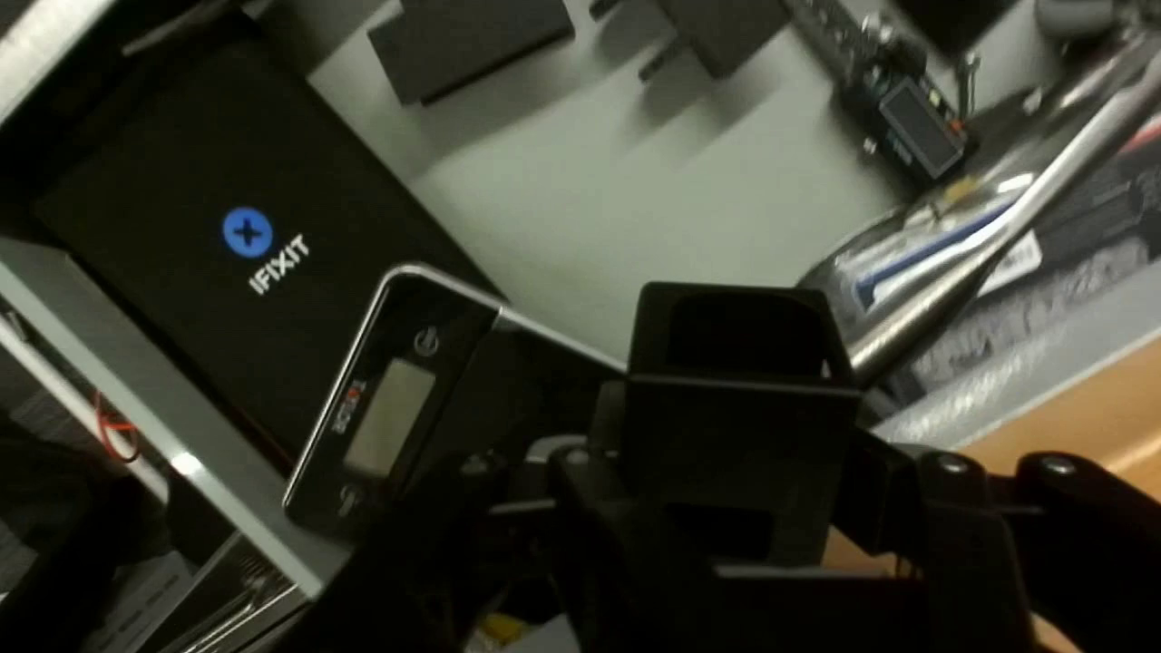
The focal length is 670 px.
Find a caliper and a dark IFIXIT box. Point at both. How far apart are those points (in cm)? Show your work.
Caliper: pixel (916, 128), depth ≈ 28.2 cm
Dark IFIXIT box: pixel (264, 237), depth ≈ 29.6 cm
Difference in the image plane ≈ 28.6 cm
Depth difference = 29.6 - 28.2 = 1.4 cm
Total distance = sqrt(difference in the image plane^2 + depth difference^2) = sqrt(28.6^2 + 1.4^2) = 28.6 cm
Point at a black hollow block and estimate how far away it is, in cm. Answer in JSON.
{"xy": [739, 435], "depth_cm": 13.1}
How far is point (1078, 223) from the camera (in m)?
0.28
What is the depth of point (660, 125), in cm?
30.5
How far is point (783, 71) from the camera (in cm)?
29.5
